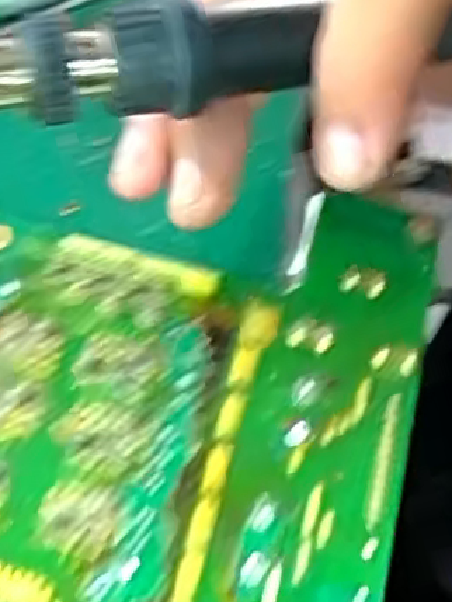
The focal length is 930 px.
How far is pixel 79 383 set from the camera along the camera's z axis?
0.20 m

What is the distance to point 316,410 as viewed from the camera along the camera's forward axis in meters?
0.20

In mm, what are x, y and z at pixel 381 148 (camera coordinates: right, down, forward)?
(27, -27, 169)

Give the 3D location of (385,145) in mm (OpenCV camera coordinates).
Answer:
(28, -27, 168)

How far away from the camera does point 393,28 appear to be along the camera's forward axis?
0.16 metres

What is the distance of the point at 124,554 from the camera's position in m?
0.18

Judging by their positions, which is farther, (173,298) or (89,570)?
(173,298)

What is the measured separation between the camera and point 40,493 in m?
0.19

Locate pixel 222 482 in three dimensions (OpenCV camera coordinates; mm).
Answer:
(-1, 37, 193)

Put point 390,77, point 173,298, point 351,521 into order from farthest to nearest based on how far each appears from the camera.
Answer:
point 173,298
point 351,521
point 390,77

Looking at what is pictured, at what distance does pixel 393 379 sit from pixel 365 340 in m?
0.01

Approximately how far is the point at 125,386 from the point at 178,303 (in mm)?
24

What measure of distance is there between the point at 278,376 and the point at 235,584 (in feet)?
0.15

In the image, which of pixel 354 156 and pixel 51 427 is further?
pixel 51 427

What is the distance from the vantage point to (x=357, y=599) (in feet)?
0.61

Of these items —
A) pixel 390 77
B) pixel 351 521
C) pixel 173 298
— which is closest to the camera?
pixel 390 77

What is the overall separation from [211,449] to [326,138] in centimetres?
6.9

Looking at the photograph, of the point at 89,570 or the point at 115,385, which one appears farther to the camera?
the point at 115,385

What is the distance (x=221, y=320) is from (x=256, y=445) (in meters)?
0.03

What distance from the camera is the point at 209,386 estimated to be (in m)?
0.20

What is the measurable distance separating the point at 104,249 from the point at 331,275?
53mm

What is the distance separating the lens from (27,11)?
0.966ft

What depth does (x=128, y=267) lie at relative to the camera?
0.22 meters
